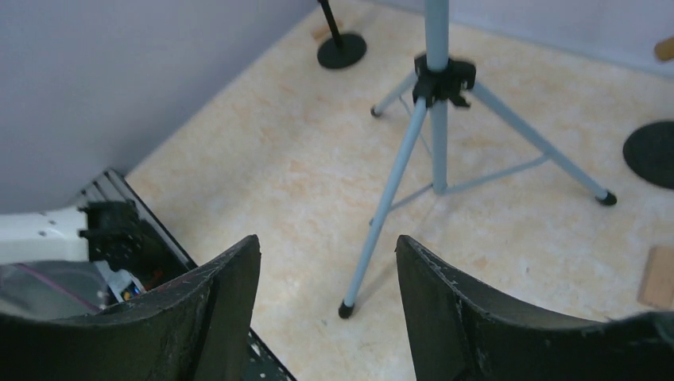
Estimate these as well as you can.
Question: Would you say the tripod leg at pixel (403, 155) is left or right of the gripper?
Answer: Right.

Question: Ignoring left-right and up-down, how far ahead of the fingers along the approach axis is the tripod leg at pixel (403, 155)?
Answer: Approx. 17.4cm.

